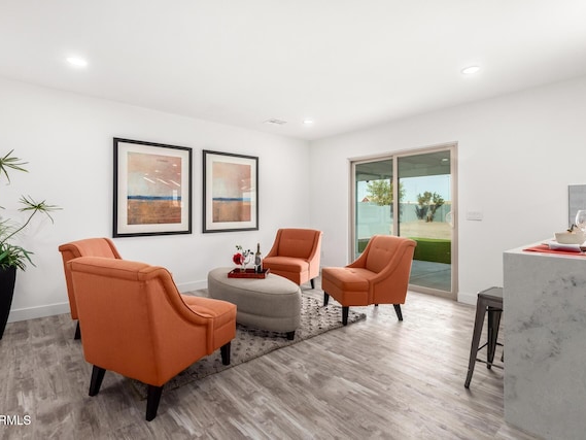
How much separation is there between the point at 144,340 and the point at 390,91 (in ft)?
11.6

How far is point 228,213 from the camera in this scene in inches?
203

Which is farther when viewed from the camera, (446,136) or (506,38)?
(446,136)

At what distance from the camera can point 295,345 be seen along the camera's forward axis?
2882 mm

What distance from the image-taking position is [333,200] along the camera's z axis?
19.7ft

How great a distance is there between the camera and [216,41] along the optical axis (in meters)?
2.64

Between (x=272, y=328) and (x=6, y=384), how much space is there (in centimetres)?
195

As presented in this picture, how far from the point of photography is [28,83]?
348cm

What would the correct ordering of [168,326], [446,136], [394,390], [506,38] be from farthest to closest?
[446,136], [506,38], [394,390], [168,326]

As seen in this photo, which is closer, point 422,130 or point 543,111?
point 543,111

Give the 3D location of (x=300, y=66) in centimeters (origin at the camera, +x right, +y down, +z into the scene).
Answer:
(7, -149, 311)

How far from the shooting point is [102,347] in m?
1.93

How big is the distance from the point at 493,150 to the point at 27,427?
4976 mm

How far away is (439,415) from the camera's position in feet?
6.30

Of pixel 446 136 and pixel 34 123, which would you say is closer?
pixel 34 123

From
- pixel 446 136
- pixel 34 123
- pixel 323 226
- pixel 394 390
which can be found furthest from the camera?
pixel 323 226

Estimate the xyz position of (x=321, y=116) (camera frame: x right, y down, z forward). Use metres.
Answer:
(0.43, -1.53, 4.75)

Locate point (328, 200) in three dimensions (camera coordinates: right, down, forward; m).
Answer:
(0.67, -0.37, 6.11)

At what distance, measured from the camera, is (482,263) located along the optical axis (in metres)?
4.11

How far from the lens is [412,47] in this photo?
2758 mm

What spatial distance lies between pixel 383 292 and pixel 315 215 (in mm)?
3111

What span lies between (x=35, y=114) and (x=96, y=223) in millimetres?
1355

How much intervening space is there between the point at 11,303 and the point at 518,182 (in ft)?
18.8
